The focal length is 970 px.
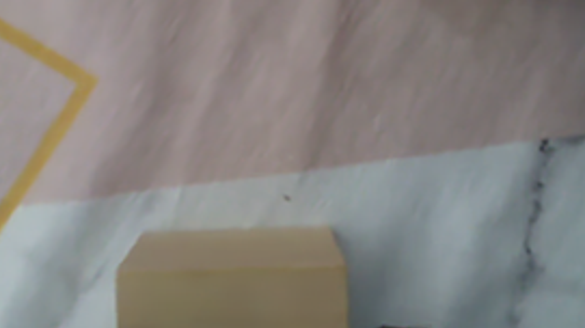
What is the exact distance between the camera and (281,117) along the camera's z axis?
31.0 centimetres

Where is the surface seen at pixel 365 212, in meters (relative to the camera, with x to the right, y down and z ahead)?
(0.023, 0.015, 0.314)

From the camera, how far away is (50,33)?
30.6 cm

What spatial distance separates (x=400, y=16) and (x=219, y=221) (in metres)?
0.087

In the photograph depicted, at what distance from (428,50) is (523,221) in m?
0.062

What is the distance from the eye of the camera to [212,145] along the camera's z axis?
0.310m

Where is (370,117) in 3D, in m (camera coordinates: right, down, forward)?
(0.025, -0.015, 0.312)

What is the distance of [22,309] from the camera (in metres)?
0.312

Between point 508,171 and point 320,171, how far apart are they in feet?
0.197

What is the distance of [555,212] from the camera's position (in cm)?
31.7

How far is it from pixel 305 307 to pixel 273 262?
1.5cm

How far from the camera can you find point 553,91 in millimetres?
315

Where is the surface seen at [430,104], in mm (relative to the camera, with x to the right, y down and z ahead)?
(44, -19, 313)

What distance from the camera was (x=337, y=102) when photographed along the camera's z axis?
0.311 meters

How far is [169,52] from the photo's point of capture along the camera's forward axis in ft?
1.009

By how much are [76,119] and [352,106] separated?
0.289 feet

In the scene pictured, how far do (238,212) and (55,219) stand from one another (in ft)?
0.190

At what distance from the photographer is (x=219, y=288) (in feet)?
0.832
